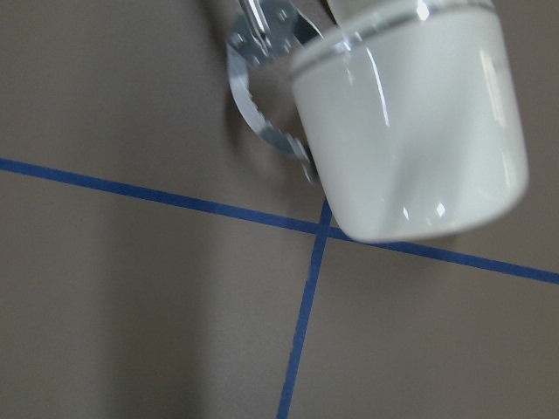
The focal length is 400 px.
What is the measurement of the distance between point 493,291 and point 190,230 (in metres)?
0.28

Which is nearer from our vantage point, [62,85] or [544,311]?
[62,85]

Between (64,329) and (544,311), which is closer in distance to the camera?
(64,329)

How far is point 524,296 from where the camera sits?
377 millimetres

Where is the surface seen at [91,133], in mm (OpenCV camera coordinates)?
(-163, -64, 348)

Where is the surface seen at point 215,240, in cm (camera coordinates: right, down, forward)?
(-5.8, 2.9, 35.8)

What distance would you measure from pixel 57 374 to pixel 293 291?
0.728ft

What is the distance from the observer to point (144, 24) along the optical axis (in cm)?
34.6

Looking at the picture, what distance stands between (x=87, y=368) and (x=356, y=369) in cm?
24.1

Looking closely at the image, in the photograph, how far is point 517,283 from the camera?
37.6cm

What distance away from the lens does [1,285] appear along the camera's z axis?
350 millimetres

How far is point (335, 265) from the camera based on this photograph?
36.5 cm

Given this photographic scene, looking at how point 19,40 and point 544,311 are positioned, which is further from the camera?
point 544,311

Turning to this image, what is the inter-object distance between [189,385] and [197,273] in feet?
0.33

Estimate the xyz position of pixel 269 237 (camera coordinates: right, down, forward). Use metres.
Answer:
(-0.010, 0.027, 0.361)

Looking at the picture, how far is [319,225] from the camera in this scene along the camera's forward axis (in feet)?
1.19

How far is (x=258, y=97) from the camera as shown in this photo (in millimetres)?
354

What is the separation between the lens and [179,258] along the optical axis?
0.36 meters

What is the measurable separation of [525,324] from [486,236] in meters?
0.09

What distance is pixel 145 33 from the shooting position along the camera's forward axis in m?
0.35

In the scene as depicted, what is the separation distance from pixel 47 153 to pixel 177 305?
6.80 inches
